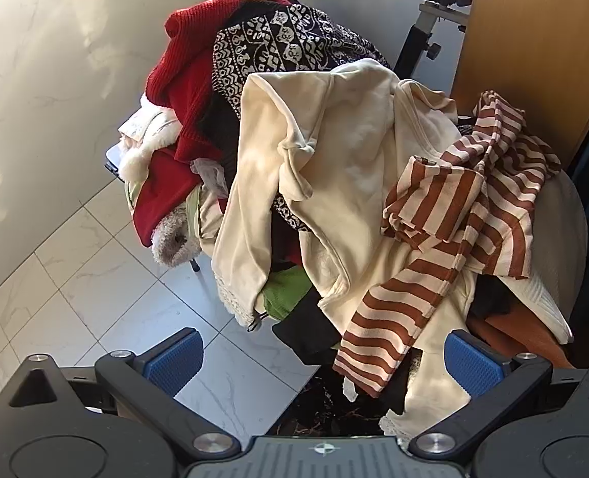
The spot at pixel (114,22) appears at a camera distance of 114 cm.
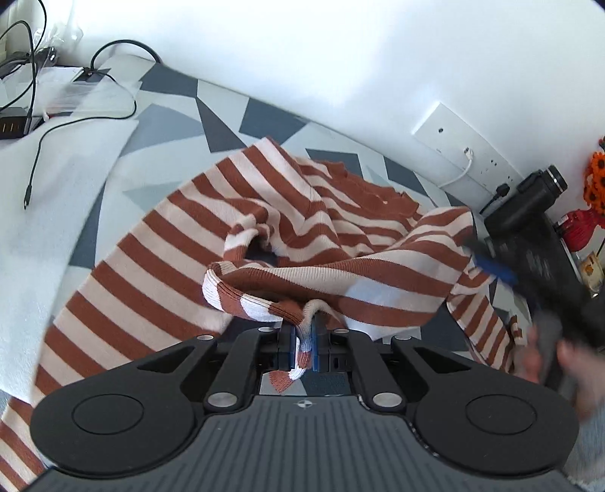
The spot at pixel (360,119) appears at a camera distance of 46 cm.
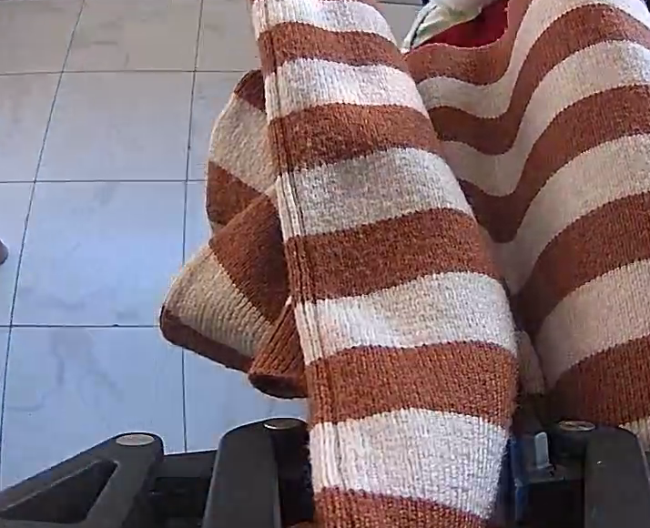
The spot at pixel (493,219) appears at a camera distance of 16 cm.
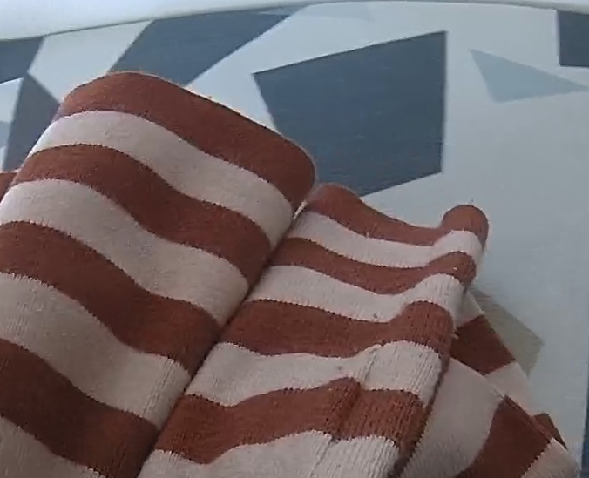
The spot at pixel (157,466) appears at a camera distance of 11 cm.
